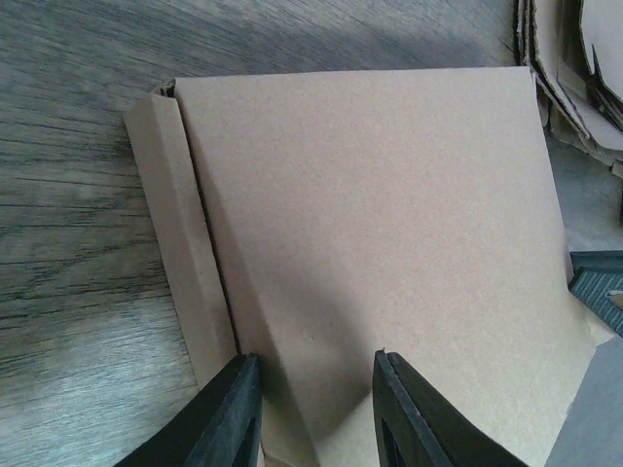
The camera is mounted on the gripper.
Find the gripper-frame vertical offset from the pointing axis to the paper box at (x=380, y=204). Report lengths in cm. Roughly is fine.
Up 3 cm
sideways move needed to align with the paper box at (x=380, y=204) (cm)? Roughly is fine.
Right 2 cm
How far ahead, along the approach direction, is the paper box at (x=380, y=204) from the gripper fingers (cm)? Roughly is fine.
About 4 cm
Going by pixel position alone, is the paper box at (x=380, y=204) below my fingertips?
No
